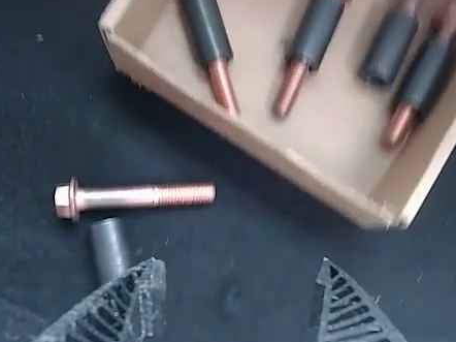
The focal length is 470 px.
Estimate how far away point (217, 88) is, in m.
0.250
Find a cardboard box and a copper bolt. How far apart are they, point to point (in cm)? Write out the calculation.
Cardboard box: at (326, 149), depth ≈ 25.2 cm
Copper bolt: at (71, 198), depth ≈ 23.8 cm
Offset in the image plane ≈ 13.6 cm
Depth offset = 25.2 − 23.8 = 1.4 cm
Straight-line distance = √(offset in the image plane² + depth offset²) = √(13.6² + 1.4²) = 13.7 cm
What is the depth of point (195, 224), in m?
0.258
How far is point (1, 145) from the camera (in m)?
0.265
